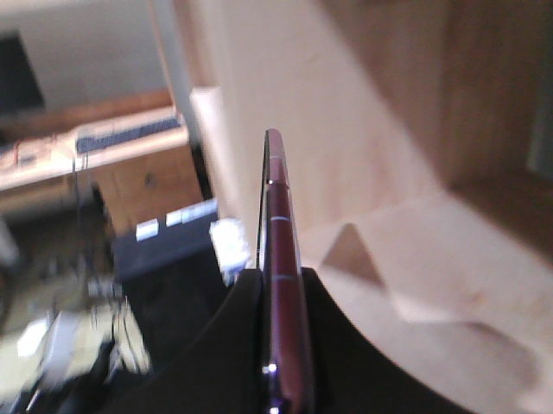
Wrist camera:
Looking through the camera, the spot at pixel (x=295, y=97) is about 13.3 inches away.
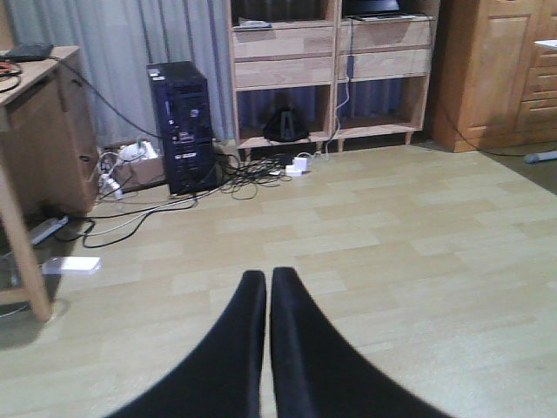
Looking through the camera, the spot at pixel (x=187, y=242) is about 72.0 inches away.
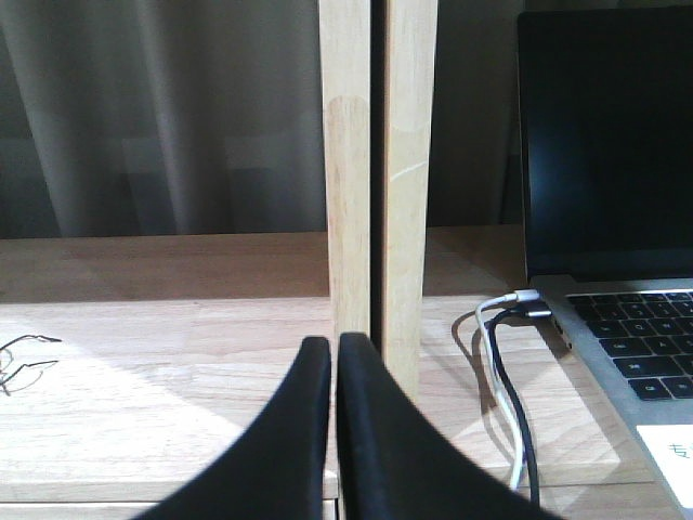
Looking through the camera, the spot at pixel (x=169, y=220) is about 25.7 inches away.
